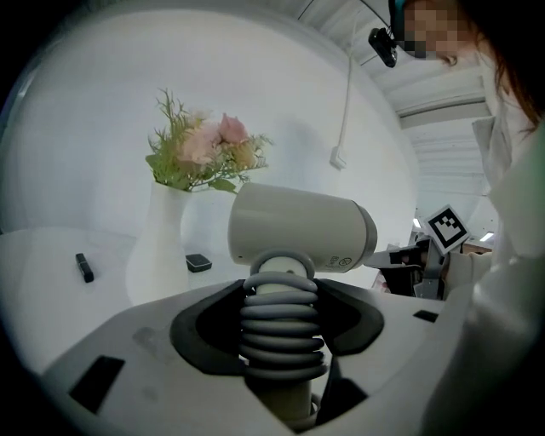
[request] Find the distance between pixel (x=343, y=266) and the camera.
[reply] 106 mm
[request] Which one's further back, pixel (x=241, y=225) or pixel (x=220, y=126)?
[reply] Pixel (x=220, y=126)
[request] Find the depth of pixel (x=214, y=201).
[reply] 417 mm
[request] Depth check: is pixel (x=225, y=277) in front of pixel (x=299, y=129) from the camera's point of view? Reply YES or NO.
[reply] YES
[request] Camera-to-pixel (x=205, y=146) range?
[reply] 118 mm
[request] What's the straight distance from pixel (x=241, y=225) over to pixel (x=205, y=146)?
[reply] 97 mm
